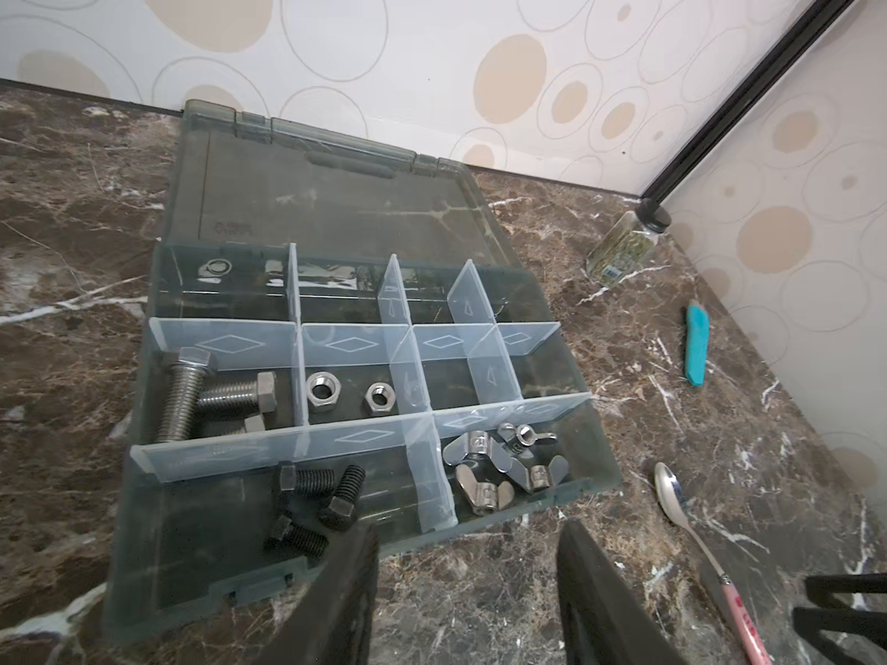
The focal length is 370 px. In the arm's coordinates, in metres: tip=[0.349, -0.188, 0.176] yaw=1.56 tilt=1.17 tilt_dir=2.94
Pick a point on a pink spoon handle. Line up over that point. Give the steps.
Pink spoon handle: at (744, 627)
Going straight down, the gripper lands at: (339, 602)
Error right in the image ≈ 0.322 m
Error up in the image ≈ -0.010 m
Image right, in the arm's axes = (cos(yaw), sin(yaw)) = (cos(1.56), sin(1.56)) = (0.011, 1.000)
Image up, in the arm's axes = (-sin(yaw), cos(yaw)) = (-1.000, 0.011)
Move = error right × image right + error up × image up = 0.322 × (0.011, 1.000) + (-0.010) × (-1.000, 0.011) = (0.014, 0.322) m
Target = tip + move = (0.349, -0.188) + (0.014, 0.322) = (0.363, 0.134) m
Length of the move = √(0.014² + 0.322²) = 0.322 m
Lined up to begin with (within 0.02 m)? 0.322 ≥ 0.02, so no
